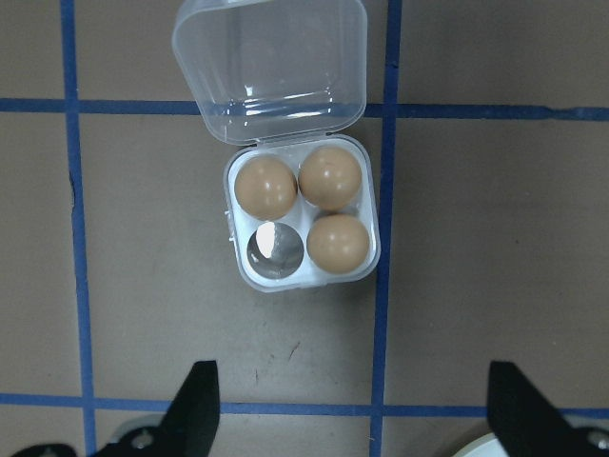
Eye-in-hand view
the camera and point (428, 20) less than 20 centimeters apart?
No.
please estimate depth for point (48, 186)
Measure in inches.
13.4 inches.
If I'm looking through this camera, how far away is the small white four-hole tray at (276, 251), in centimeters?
33.7 centimeters.
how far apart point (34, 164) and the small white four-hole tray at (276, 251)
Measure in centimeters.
19.7 centimeters.
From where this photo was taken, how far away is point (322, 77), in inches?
12.7 inches.
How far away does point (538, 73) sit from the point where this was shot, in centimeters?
32.3 centimeters.
